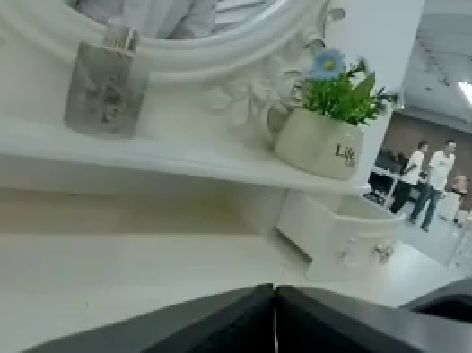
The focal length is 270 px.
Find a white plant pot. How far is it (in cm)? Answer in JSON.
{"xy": [318, 146], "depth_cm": 34.4}
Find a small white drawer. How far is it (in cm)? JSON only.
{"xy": [347, 233], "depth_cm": 26.6}
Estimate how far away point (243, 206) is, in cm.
36.9
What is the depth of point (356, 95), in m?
0.383
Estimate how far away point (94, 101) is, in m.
0.195
